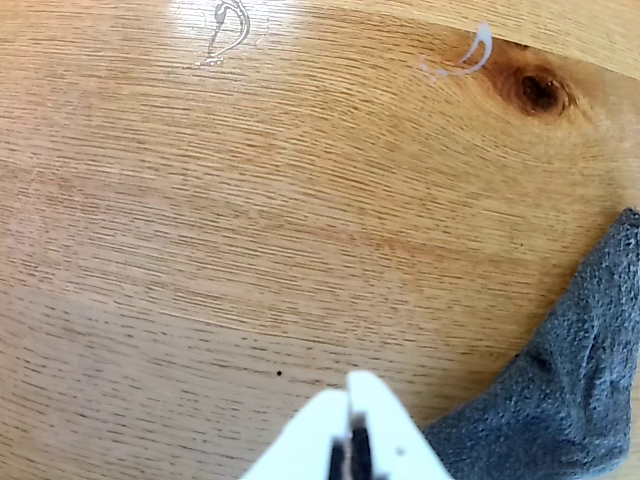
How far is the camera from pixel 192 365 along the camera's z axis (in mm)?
97

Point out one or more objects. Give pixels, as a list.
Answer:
- cloth (571, 380)
